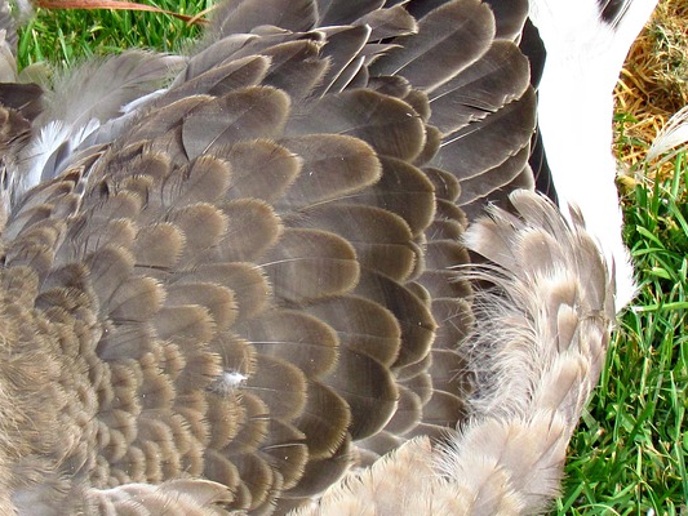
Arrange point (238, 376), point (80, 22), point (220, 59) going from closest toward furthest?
1. point (238, 376)
2. point (220, 59)
3. point (80, 22)

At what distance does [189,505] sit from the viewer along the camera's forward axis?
310 cm

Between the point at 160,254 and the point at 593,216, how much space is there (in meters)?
1.30

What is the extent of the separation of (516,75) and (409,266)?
643 mm

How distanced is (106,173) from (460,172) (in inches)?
31.5

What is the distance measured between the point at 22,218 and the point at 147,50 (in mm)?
946

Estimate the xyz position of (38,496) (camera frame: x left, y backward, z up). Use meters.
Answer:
(0.58, -3.04, -0.45)

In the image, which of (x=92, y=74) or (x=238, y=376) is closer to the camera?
(x=238, y=376)

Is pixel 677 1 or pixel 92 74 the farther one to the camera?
pixel 677 1

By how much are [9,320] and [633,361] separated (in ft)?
5.16

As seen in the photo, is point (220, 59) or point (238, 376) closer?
point (238, 376)

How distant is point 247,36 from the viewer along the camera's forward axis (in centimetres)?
384

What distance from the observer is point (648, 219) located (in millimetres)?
4363

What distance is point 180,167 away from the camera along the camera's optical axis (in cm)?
339

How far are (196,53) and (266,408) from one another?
1147mm

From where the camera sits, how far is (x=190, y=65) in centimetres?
390

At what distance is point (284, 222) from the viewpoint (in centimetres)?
332

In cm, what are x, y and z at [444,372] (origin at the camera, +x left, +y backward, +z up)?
(-21, -349, -24)

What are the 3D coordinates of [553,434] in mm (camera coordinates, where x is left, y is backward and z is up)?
(-455, -3590, -385)

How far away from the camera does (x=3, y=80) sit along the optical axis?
14.3 ft

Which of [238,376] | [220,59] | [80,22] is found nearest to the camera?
[238,376]

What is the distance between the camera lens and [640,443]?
12.4ft

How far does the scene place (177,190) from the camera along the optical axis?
335 centimetres
